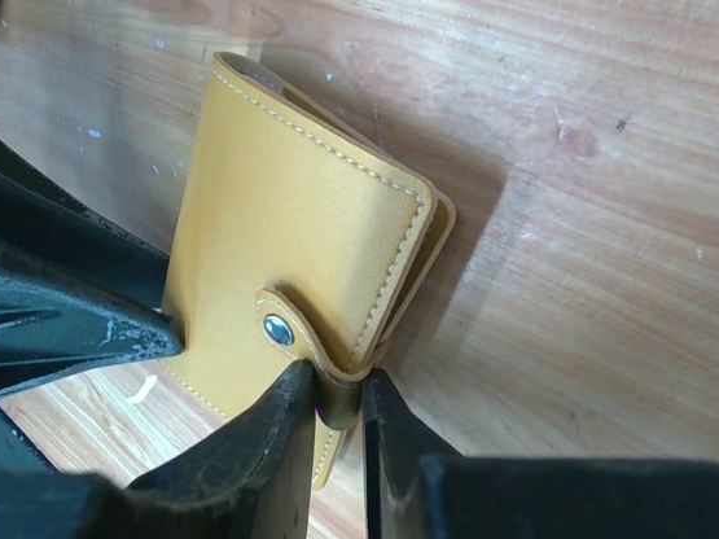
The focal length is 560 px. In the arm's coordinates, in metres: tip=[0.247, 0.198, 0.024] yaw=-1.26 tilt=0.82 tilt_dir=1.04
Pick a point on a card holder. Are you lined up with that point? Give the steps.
Card holder: at (315, 226)
Going straight down, the gripper lands at: (364, 361)
Error right in the image ≈ 0.002 m
Error up in the image ≈ 0.041 m
Image right, in the arm's axes = (cos(yaw), sin(yaw)) = (cos(-1.26), sin(-1.26)) = (0.306, -0.952)
Image up, in the arm's axes = (-sin(yaw), cos(yaw)) = (0.952, 0.306)
Move = error right * image right + error up * image up = 0.002 * (0.306, -0.952) + 0.041 * (0.952, 0.306) = (0.040, 0.011) m
New position = tip + move = (0.247, 0.198) + (0.040, 0.011) = (0.287, 0.209) m
Distance to move = sqrt(0.040^2 + 0.011^2) = 0.041 m
Lined up (within 0.02 m)? 0.041 >= 0.02, so no
